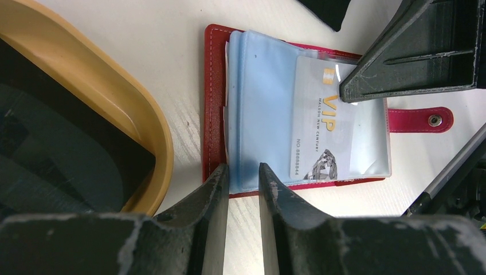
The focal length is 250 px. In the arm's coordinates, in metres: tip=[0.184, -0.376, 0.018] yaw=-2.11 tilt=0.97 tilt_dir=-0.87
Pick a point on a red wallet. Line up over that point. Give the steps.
Red wallet: at (407, 120)
Going straight down, the gripper lands at: (243, 169)
Error right in the image ~ 0.141 m
Error up in the image ~ 0.033 m
Image right, in the arm's axes = (cos(yaw), sin(yaw)) = (cos(-2.11), sin(-2.11)) = (-0.513, -0.858)
Image up, in the arm's axes = (-sin(yaw), cos(yaw)) = (0.858, -0.513)
Move = error right * image right + error up * image up = 0.141 * (-0.513, -0.858) + 0.033 * (0.858, -0.513) = (-0.044, -0.138) m
Goal = tip + move = (0.184, -0.376) + (-0.044, -0.138) = (0.140, -0.514) m
Length of the move = sqrt((-0.044)**2 + (-0.138)**2) = 0.145 m
Already lined up (within 0.02 m)? 0.145 >= 0.02, so no
